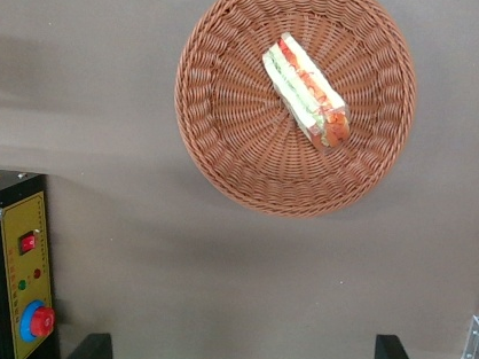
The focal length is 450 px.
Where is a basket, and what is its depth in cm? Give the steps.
Location: (242, 135)
Opposite edges: (174, 93), (415, 93)
Size in the image = 415 - 174 = 241 px
Physical size ≈ 29.2 cm
Distance from the camera = focal length × physical size / size in the image = 450 × 29.2 / 241 = 54.5 cm
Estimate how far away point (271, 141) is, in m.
0.598
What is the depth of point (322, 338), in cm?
68.7
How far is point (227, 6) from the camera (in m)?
0.521
